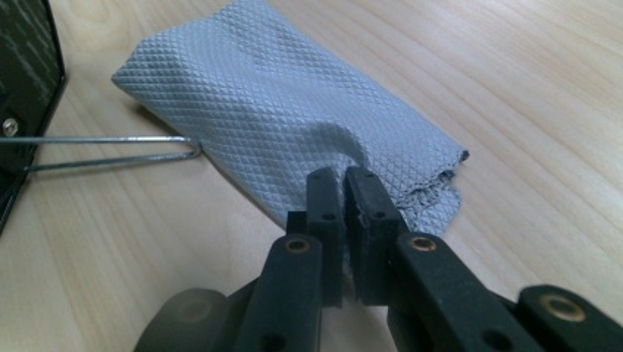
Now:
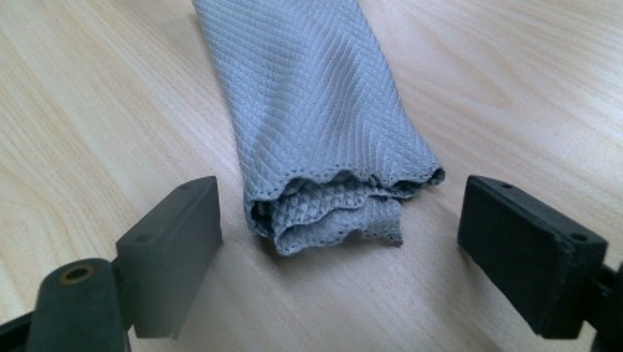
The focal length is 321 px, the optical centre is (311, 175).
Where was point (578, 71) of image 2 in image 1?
out of view
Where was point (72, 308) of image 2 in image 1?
on the gripper
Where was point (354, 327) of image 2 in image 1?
out of view
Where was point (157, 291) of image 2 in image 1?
on the gripper
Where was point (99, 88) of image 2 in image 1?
out of view
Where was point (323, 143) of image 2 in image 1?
moved
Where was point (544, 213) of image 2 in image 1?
on the gripper
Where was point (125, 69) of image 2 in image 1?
out of view
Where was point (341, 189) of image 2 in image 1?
moved
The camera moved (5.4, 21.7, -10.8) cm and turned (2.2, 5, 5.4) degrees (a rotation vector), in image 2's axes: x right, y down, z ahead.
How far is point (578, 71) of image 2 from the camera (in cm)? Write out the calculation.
Match in image 1: out of view, so can't triangulate
Depth ≈ 14.1 cm
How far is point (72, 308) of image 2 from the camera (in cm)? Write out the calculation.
Match in image 1: it moves with the camera, so can't triangulate
Depth ≈ 5.0 cm
